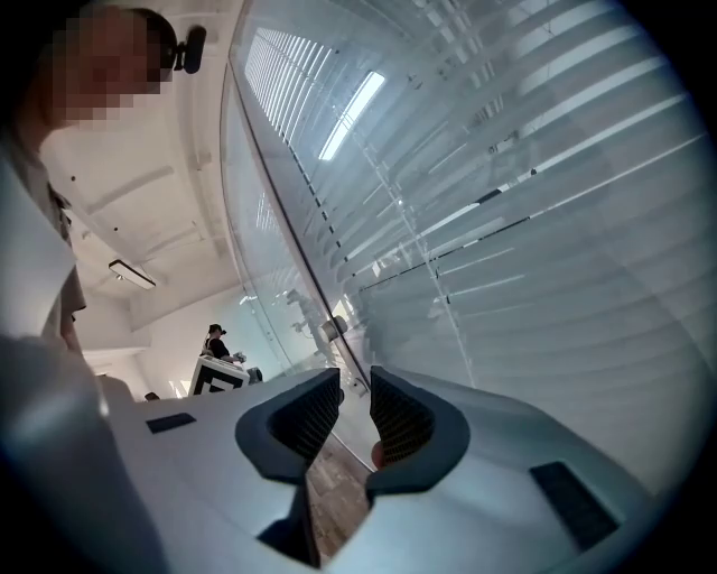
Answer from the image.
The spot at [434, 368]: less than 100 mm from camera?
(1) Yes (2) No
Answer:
(2)
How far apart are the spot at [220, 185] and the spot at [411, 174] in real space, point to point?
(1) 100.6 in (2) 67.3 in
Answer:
(2)
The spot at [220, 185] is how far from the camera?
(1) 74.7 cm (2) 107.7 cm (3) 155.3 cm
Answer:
(2)
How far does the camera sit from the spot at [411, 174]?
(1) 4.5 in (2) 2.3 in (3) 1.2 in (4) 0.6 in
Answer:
(1)
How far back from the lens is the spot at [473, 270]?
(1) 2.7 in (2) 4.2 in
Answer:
(2)
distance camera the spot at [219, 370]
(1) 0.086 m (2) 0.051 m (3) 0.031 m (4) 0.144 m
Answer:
(4)
